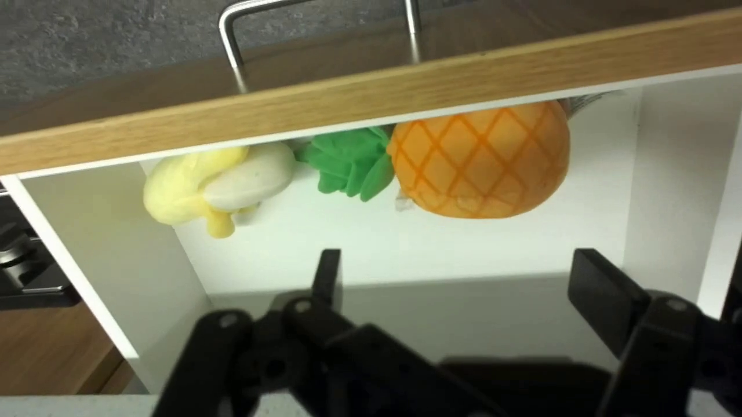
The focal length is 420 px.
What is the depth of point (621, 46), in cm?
14.2
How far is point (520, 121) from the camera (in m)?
0.211
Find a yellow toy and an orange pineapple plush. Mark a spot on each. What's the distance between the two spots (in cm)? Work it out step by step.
Yellow toy: pixel (210, 184), depth ≈ 28.1 cm
Orange pineapple plush: pixel (480, 161), depth ≈ 21.8 cm
Offset across the image ≈ 16.3 cm
Depth offset = 28.1 - 21.8 = 6.3 cm
Straight-line distance = √(offset across the image² + depth offset²) = √(16.3² + 6.3²) = 17.5 cm
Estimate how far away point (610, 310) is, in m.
0.133
